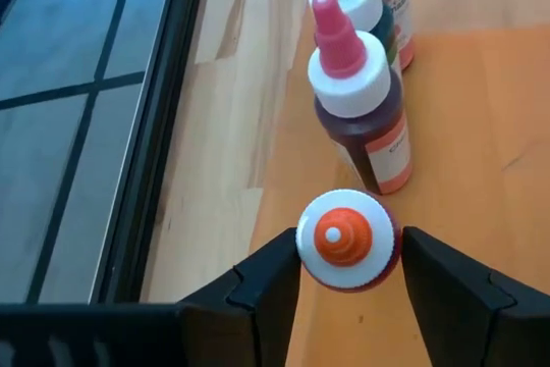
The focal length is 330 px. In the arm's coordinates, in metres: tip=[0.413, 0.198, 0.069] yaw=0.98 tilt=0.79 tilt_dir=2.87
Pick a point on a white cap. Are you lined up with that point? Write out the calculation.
White cap: at (313, 254)
Going straight down, the gripper lands at: (354, 244)
Offset right in the picture ≈ -0.008 m
Offset up in the picture ≈ -0.006 m
Picture right, in the arm's axes = (cos(yaw), sin(yaw)) = (cos(0.98), sin(0.98)) = (0.557, 0.830)
Picture up, in the arm's axes = (-sin(yaw), cos(yaw)) = (-0.830, 0.557)
Move = offset right * picture right + offset up * picture up = -0.008 * (0.557, 0.830) + (-0.006) * (-0.830, 0.557) = (0.001, -0.010) m
Target = tip + move = (0.413, 0.198) + (0.001, -0.010) = (0.414, 0.188) m
Distance to move = sqrt(0.001^2 + (-0.010)^2) = 0.010 m
Lined up (within 0.02 m)? 0.010 < 0.02, so yes
